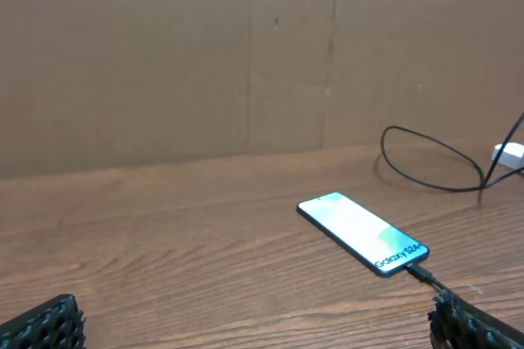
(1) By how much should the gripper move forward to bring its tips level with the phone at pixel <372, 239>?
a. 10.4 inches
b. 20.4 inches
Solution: a. 10.4 inches
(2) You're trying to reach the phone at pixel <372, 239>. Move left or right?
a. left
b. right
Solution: b. right
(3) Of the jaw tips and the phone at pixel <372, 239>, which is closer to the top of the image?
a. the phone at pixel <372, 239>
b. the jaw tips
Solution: a. the phone at pixel <372, 239>
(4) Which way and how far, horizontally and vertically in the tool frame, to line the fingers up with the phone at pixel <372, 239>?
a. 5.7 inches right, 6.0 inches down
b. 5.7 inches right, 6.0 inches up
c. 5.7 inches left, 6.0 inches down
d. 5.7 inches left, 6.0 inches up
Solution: a. 5.7 inches right, 6.0 inches down
